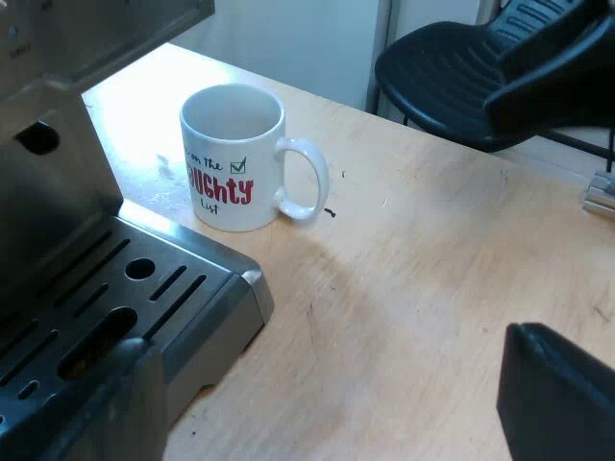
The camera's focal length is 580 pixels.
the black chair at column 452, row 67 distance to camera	103.9 cm.
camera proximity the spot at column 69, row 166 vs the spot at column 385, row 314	The spot at column 69, row 166.
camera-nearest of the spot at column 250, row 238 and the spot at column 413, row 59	The spot at column 250, row 238.
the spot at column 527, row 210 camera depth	52.8 cm.
